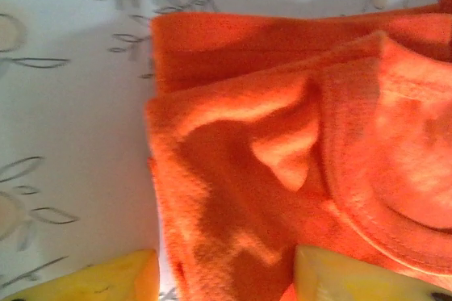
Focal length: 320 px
Lateral offset, tool tip to the orange cloth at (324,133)?
[A] left: 3.1 centimetres [B] right: 3.1 centimetres
[B] right: 3.1 centimetres
Forward distance along the gripper's axis, fingertips to the orange cloth?
[A] 2.3 centimetres [B] 1.2 centimetres
[A] 2.3 centimetres
